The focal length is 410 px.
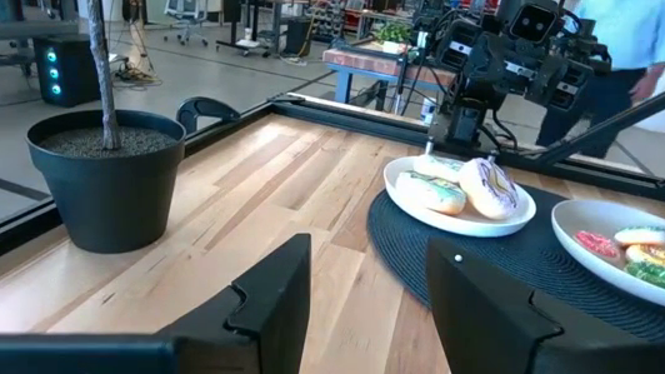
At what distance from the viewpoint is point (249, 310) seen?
65 mm

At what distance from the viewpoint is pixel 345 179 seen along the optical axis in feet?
1.864

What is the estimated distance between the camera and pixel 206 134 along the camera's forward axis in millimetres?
607

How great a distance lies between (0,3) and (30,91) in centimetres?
62.2

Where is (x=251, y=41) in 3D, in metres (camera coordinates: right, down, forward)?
(-0.941, -1.697, 4.746)

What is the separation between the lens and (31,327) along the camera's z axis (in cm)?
27.5

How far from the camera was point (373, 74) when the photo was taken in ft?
5.576

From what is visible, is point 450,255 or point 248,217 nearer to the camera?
point 450,255

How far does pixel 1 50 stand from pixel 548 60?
3.996 metres

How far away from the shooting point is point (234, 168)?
0.548 m

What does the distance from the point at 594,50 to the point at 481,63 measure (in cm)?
14.7

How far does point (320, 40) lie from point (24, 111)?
120.16 inches

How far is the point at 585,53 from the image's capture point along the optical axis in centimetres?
50.2

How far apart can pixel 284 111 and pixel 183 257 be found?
489mm

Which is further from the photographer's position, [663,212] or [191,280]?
[663,212]

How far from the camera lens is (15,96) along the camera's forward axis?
118.14 inches

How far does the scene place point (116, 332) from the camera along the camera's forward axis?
0.920 feet

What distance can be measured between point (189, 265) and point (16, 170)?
88.97 inches

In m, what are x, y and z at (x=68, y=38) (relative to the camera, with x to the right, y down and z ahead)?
(-1.923, -1.083, 2.955)

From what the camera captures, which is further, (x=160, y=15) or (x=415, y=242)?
(x=160, y=15)

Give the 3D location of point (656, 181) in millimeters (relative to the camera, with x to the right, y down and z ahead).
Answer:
(560, -9, 680)

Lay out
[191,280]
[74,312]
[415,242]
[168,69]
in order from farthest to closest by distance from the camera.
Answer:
[168,69]
[415,242]
[191,280]
[74,312]

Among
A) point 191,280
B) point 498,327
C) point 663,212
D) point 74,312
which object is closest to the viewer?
point 498,327
